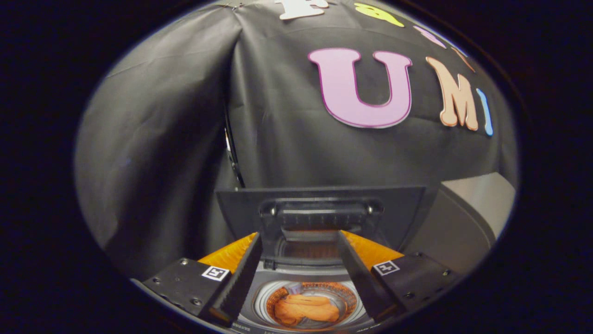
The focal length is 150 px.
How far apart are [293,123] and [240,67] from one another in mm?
258

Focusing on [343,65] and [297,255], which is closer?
[297,255]

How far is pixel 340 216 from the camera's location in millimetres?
204

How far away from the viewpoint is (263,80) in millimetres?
364

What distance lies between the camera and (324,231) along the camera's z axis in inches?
8.68

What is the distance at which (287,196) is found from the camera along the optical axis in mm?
210

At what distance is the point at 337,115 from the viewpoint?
0.402 m

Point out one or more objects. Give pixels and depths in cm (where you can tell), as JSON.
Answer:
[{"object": "black cloth wall", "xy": [176, 139], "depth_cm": 22.9}, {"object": "small top-loading washing machine", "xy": [273, 277]}, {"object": "orange garment", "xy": [305, 310]}, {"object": "ribbed handle bar", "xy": [322, 216], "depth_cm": 20.7}, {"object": "dark lid", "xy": [394, 208], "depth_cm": 20.6}]

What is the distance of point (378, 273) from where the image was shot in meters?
0.059

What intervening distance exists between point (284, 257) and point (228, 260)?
224 millimetres

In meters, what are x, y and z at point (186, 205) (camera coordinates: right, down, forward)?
(-0.263, 0.087, 0.271)

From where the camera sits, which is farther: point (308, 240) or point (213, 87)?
point (213, 87)

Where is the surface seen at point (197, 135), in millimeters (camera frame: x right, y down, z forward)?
(-242, -100, 285)

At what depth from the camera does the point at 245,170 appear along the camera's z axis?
43.7cm

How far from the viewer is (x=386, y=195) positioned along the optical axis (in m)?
0.198

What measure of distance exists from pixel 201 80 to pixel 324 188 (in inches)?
14.83

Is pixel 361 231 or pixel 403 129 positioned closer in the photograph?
pixel 361 231

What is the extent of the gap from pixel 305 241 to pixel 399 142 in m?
0.413
